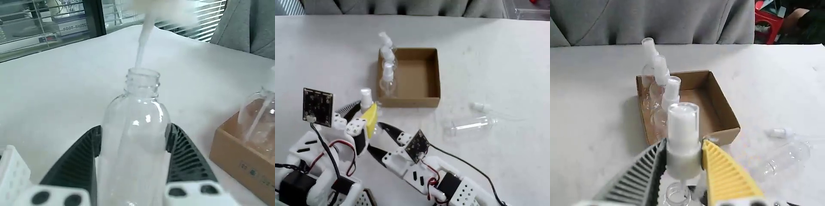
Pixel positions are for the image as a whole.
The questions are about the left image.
How far is the surface at (256, 123) from where the picture was taken?
Answer:
Approximately 0.183 m.
How far is the surface at (110, 51) from where the picture was taken?
Answer:
Approximately 0.544 m.
How far is the surface at (208, 189) from where the picture was taken?
Answer:
Approximately 0.078 m.
How far is the surface at (211, 53) from where the picture was taken?
Answer:
Approximately 0.494 m.
How far is the surface at (138, 174) from where the picture was taken?
Answer:
Approximately 0.143 m.
How far is the surface at (263, 26) from where the picture was taken?
Answer:
Approximately 0.434 m.
How far away does the surface at (207, 154) sit from the point where this was shot?
Answer:
Approximately 0.250 m.
